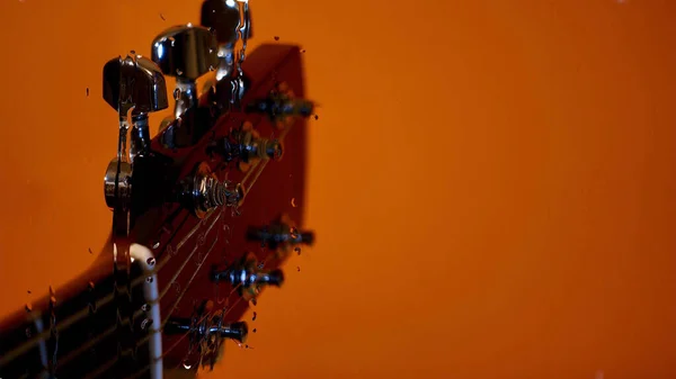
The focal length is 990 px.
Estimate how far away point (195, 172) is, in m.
0.274
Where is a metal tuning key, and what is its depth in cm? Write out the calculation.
Location: (132, 111)
Edge pixels: (118, 206), (139, 55)
Apparent span = sqrt((139 - 118)^2 + (206 - 55)^2) = 152 px
Physical span ≈ 3.9 cm
Distance = focal length * physical span / apparent span = 990 * 3.9 / 152 = 25.4 cm
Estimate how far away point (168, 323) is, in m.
0.273
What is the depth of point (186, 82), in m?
0.293
